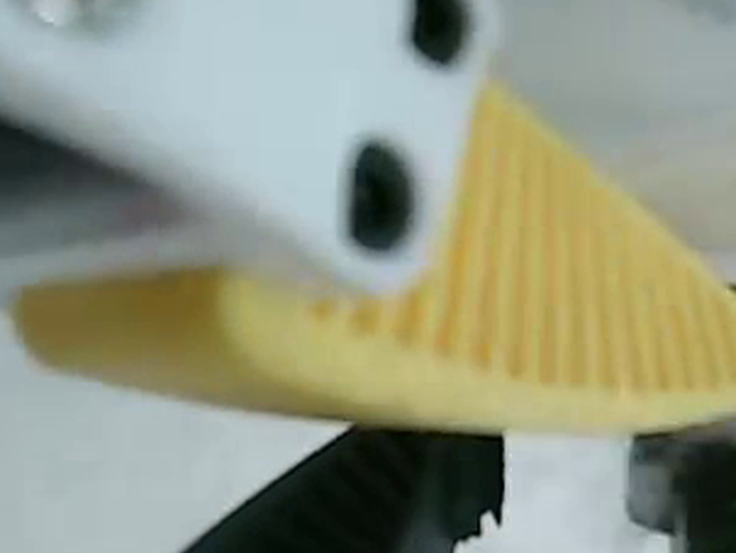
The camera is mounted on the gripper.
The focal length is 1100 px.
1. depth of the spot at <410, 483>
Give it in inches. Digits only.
4.4
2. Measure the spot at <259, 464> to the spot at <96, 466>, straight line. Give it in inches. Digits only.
1.1
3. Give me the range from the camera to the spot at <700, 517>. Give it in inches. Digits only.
4.1
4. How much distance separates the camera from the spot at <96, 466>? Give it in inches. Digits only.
8.1
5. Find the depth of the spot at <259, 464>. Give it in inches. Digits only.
8.4
